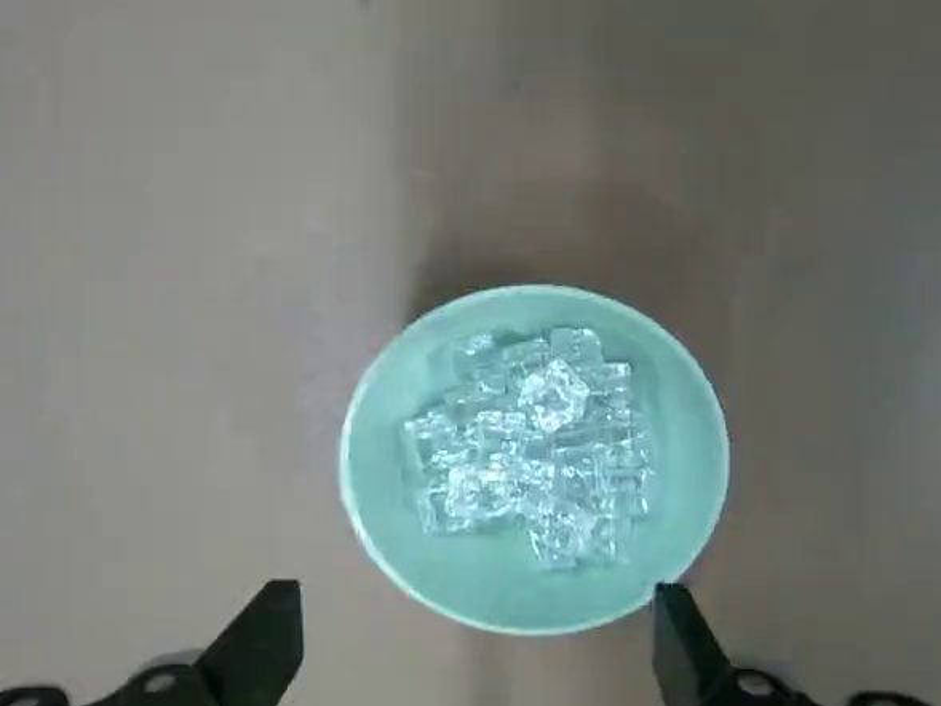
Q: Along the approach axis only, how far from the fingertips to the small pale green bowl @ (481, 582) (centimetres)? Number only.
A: 9.0
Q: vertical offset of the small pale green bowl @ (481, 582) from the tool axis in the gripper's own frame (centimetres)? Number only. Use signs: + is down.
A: 3.8
